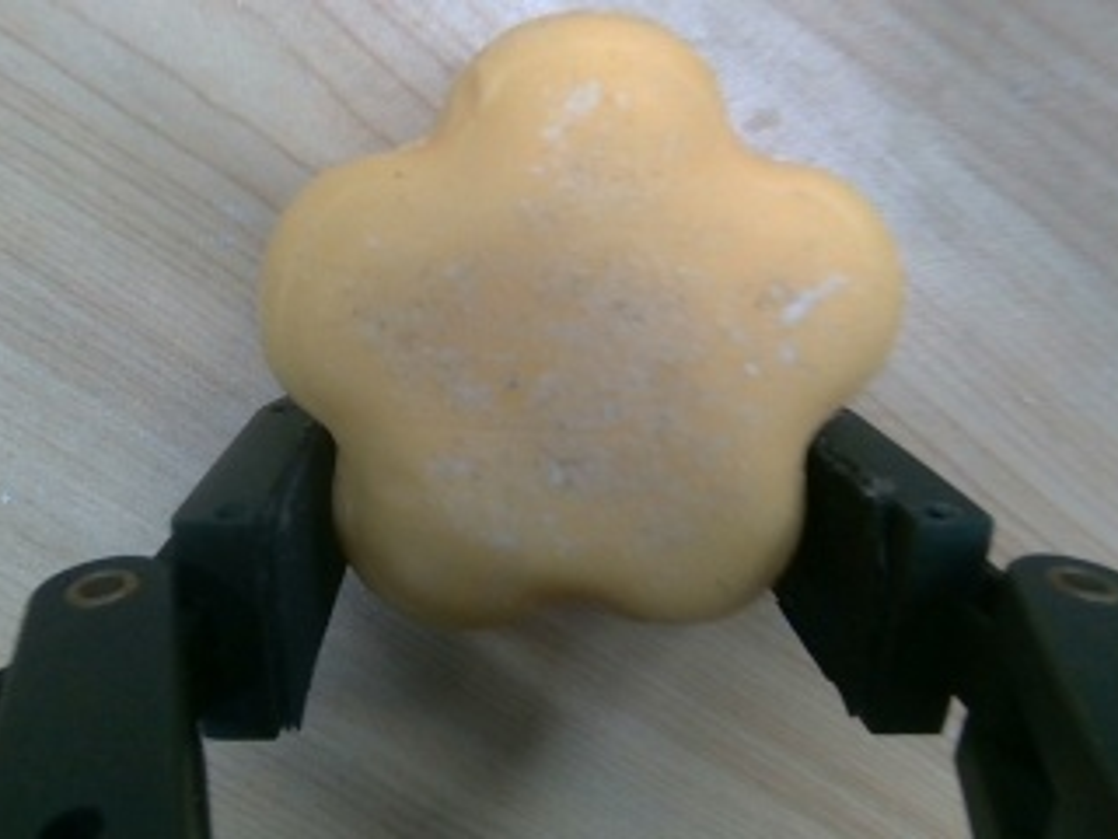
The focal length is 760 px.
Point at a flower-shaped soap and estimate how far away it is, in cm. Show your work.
Location: (581, 298)
Opposite edges: (366, 582), (744, 150)
Span in pixels = √((744 − 366)² + (582 − 150)²) = 574 px
Physical span ≈ 5.6 cm
Depth = focal length × physical span ÷ span in pixels = 760 × 5.6 ÷ 574 = 7.4 cm
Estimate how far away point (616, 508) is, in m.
0.074
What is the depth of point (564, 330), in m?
0.070
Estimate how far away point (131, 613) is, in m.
0.062
